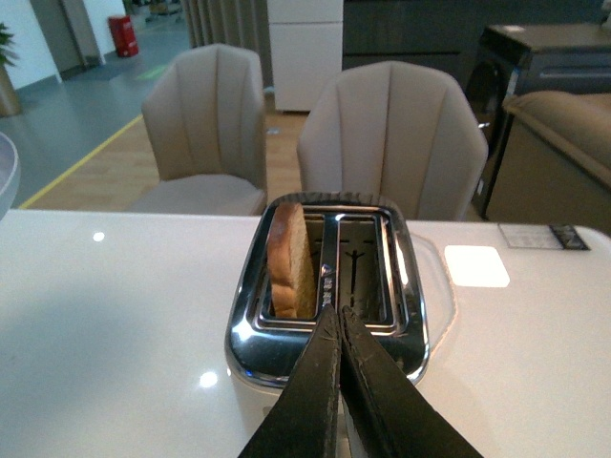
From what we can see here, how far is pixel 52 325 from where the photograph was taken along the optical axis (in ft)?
1.765

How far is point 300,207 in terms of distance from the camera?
1.189 feet

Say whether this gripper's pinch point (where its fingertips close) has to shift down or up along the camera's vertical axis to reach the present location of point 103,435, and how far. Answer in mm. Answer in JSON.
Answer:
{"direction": "down", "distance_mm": 199}

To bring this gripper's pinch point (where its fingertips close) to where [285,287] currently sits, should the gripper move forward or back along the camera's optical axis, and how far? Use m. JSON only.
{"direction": "forward", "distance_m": 0.202}

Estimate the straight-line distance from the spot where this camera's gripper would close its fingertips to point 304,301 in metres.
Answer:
0.248

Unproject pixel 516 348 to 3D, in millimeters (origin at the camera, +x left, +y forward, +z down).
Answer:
(-273, 490, 150)

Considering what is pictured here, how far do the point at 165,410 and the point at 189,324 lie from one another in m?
0.126

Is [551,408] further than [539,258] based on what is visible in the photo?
No

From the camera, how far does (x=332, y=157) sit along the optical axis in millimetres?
1057

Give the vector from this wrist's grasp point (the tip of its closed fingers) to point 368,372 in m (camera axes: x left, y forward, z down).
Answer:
(-0.004, -0.027, 0.005)

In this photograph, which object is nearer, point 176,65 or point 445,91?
point 445,91

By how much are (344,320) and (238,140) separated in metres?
1.397

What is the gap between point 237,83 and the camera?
131.5 cm

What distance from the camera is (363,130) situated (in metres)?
1.050

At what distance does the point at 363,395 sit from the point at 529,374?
1.606 ft

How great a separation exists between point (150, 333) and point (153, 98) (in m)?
1.075

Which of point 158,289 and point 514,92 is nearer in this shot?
point 158,289

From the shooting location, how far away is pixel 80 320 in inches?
21.45

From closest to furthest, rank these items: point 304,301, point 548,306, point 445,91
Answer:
point 304,301, point 548,306, point 445,91

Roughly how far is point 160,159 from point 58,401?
1159mm

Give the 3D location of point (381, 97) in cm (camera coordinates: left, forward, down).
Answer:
(-20.4, 102.2, -36.6)

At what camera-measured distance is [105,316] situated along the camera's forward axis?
55.1cm

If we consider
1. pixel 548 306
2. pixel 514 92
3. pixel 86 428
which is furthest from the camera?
pixel 514 92

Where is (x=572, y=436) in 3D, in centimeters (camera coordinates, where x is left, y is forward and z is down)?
(-28.4, 40.2, 21.7)

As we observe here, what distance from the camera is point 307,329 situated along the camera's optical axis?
0.917 ft

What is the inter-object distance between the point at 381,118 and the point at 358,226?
2.377 ft

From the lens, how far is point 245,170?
1.463m
